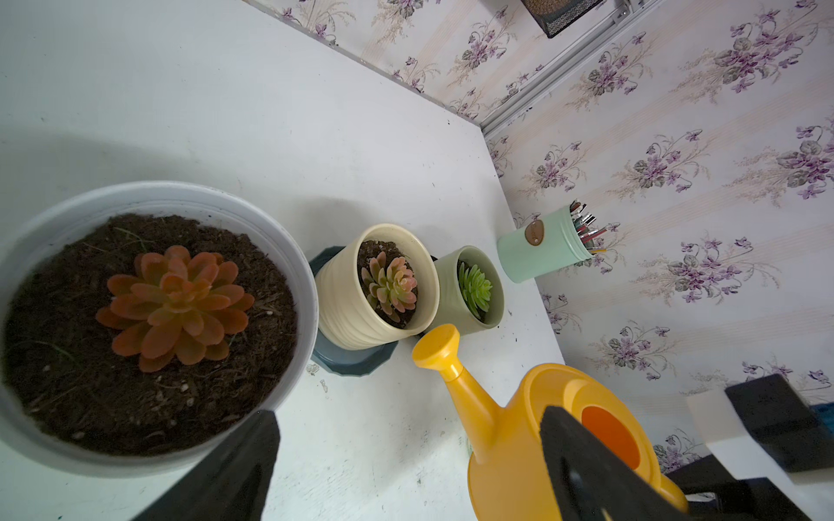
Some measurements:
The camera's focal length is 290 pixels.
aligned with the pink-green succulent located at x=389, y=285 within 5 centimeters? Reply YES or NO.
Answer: NO
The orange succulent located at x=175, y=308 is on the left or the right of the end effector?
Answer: For the orange succulent located at x=175, y=308, it's left.
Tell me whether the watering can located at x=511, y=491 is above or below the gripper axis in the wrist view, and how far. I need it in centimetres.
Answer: I'd say 14.5 centimeters down.
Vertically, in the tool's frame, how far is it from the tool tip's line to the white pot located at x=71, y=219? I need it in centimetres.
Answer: I'd say 4.2 centimeters up.
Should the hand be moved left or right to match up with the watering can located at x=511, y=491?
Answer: Should be right.
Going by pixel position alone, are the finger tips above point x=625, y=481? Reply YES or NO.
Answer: YES.
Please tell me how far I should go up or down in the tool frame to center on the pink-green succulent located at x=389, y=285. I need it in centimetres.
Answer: Go 6.1 centimeters down.
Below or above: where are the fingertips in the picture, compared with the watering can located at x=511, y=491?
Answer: The fingertips appear above the watering can located at x=511, y=491 in the picture.
